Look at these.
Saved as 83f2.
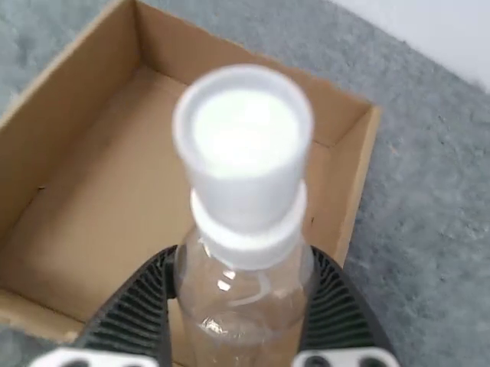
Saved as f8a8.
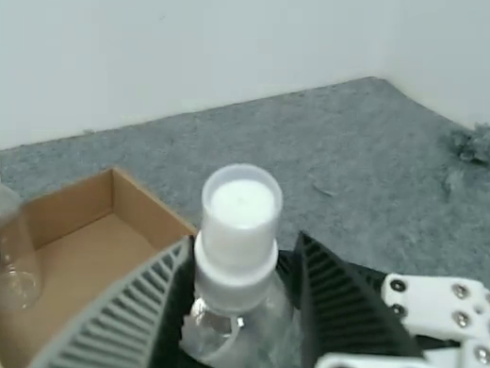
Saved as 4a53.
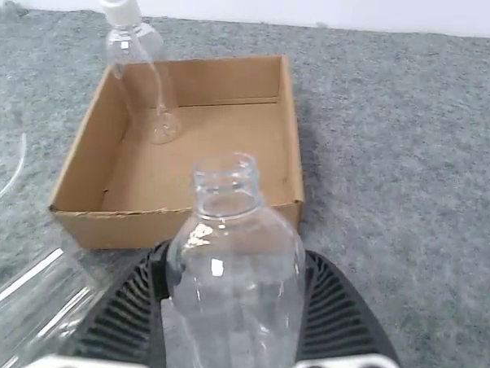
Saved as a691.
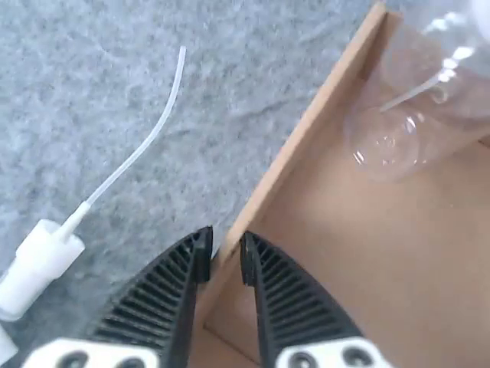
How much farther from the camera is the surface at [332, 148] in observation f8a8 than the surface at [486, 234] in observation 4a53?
0.31 m.
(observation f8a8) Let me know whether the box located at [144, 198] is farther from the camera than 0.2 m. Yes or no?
Yes.
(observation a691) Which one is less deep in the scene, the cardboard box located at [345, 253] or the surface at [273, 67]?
The cardboard box located at [345, 253].
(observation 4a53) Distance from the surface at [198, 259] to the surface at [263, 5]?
About 0.40 m.
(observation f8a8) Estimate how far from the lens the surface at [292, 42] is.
About 0.64 m.
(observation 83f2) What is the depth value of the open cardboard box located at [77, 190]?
About 0.19 m.
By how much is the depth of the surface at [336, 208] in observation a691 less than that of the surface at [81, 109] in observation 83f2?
0.03 m.
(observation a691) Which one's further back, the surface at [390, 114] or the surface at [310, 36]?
The surface at [310, 36].
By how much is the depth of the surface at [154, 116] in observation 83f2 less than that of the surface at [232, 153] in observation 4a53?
0.09 m.
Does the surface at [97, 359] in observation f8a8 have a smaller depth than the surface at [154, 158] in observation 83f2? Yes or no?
Yes.
